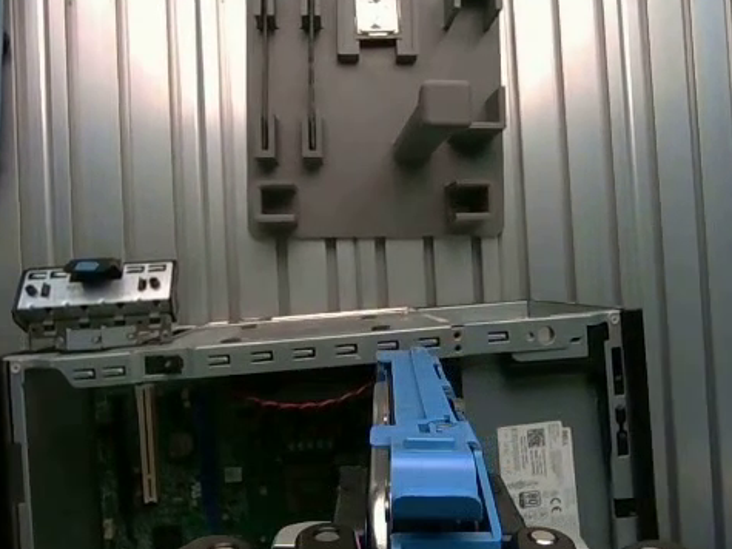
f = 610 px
Query: The spot at (367, 147) is how far from the camera?
Result: 0.490m
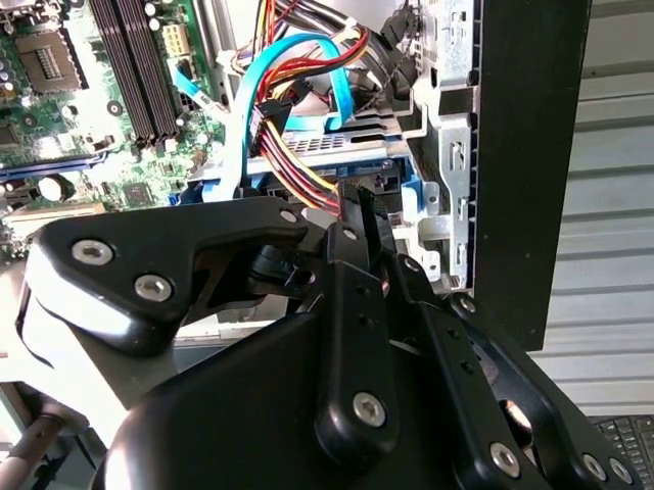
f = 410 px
Query: The spot at (625, 121) is how far from the camera?
Result: 0.315m
